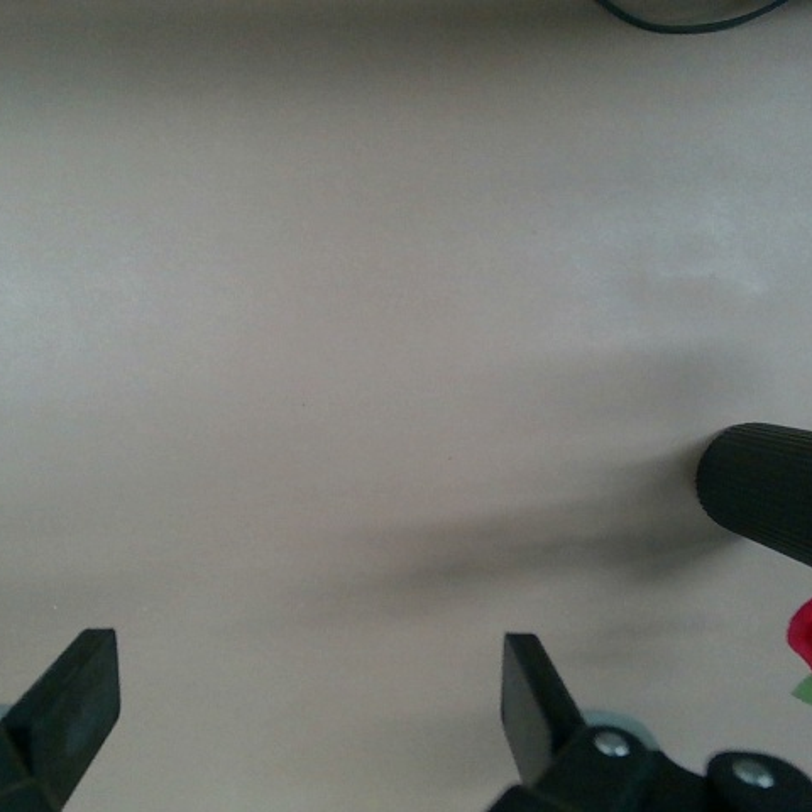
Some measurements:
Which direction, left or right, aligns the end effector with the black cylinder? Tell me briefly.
To grasp the black cylinder, the jaws have to slide right.

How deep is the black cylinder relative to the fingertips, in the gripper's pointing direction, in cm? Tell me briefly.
The approach depth from the fingertips to the black cylinder is about 29 centimeters.

